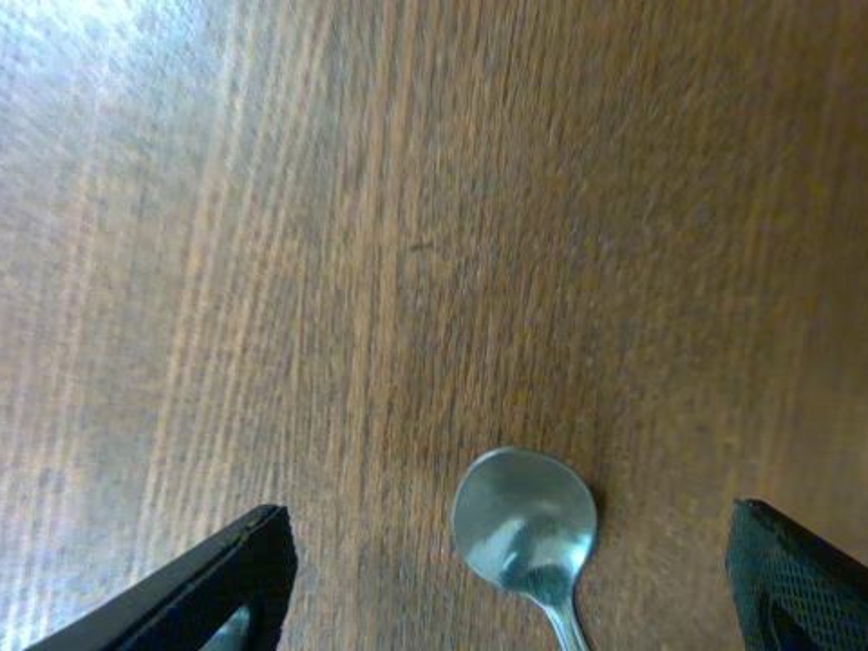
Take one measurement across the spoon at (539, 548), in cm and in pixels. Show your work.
Real size ≈ 2.8 cm
Opposite edges: (454, 542), (591, 552)
Size in pixels = √((591 - 454)² + (552 - 542)²) = 137 px
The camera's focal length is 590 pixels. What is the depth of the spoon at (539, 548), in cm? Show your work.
Distance = focal length · real size / size in pixels = 590 · 2.8 / 137 = 12.1 cm
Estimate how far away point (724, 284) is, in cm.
12.3
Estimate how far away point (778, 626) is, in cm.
8.2
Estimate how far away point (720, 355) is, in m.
0.124
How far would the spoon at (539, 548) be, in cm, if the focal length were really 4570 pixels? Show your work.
Distance = focal length · real size / size in pixels = 4570 · 2.8 / 137 = 93.4 cm
